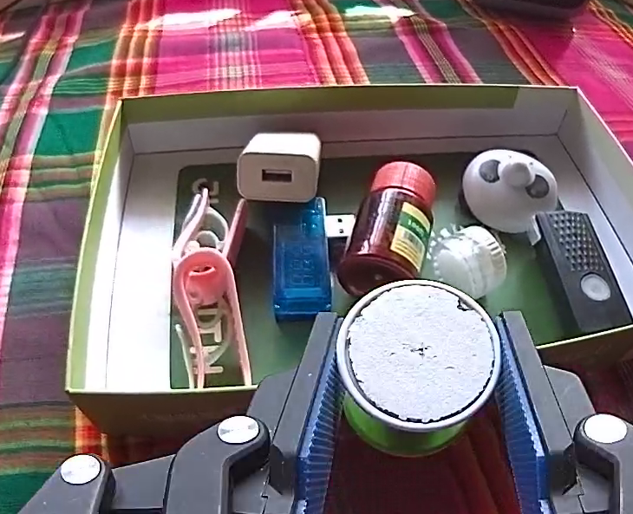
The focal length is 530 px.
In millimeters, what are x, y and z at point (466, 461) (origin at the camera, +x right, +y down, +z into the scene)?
(50, 74, 174)

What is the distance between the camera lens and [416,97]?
0.253 m

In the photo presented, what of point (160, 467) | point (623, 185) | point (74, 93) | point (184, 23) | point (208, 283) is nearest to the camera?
point (160, 467)

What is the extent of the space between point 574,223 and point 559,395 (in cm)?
14.9

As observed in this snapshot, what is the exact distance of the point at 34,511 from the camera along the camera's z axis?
2.61 inches

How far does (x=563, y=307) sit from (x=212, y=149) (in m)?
0.180

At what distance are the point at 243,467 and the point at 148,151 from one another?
0.211 m

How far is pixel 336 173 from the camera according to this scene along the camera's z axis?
25.6cm

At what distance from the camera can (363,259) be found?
7.53 inches

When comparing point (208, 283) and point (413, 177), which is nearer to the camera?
point (208, 283)

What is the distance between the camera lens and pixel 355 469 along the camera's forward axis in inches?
6.83

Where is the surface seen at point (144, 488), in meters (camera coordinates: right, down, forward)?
(-0.029, 0.038, 0.079)

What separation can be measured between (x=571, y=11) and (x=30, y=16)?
0.453 meters

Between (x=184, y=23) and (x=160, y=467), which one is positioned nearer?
(x=160, y=467)

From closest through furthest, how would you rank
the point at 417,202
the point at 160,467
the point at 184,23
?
1. the point at 160,467
2. the point at 417,202
3. the point at 184,23

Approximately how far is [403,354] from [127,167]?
7.45 inches

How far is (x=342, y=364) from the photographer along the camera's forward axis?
105mm

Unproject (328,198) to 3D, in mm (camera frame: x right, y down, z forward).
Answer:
(5, -27, 247)

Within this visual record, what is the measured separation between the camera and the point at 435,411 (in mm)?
98

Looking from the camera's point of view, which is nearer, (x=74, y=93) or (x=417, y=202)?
(x=417, y=202)

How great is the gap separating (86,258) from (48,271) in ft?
0.168

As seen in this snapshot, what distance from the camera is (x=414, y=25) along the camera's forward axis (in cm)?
35.7

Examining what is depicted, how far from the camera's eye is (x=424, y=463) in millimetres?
174
